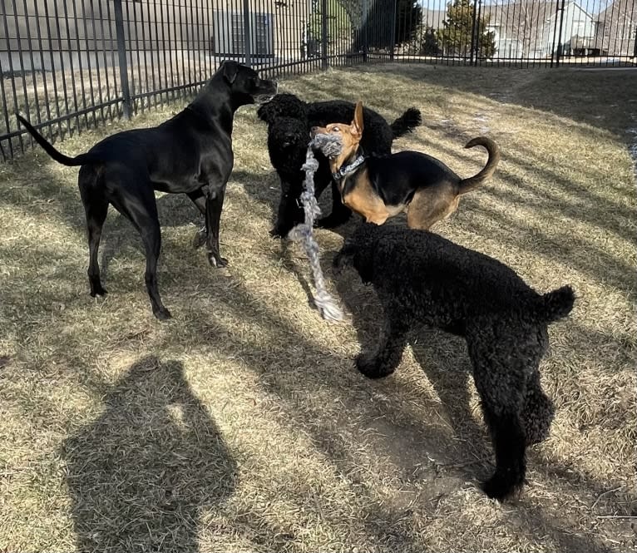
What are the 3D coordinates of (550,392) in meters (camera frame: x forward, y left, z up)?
(3.33, -1.34, -0.67)

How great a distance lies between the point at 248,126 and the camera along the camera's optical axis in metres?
8.48

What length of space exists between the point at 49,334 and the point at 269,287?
156 cm

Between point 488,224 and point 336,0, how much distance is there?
467 inches

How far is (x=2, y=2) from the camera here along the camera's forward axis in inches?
266

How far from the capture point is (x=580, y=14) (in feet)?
148

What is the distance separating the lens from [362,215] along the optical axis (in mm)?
4672

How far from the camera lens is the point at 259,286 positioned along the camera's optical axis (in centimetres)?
442

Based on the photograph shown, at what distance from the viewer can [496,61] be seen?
20.1 metres

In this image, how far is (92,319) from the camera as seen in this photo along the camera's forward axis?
12.8 ft

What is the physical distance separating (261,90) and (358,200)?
126 centimetres

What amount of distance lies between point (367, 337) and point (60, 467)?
1.99 meters

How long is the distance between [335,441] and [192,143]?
2446 mm

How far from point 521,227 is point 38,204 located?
4.71 meters

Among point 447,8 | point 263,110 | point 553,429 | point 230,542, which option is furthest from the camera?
point 447,8

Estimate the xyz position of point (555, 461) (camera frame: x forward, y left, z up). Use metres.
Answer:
(2.90, -1.19, -0.93)

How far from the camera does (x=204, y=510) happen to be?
2547 millimetres

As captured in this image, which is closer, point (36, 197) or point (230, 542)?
point (230, 542)

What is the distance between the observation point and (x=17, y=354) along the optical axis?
3521 millimetres

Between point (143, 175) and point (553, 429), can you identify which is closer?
point (553, 429)

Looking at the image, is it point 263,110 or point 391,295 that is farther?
point 263,110

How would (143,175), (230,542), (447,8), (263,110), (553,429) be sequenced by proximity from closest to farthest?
(230,542)
(553,429)
(143,175)
(263,110)
(447,8)

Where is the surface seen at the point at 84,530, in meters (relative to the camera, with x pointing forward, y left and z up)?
(2.43, 0.99, -1.07)
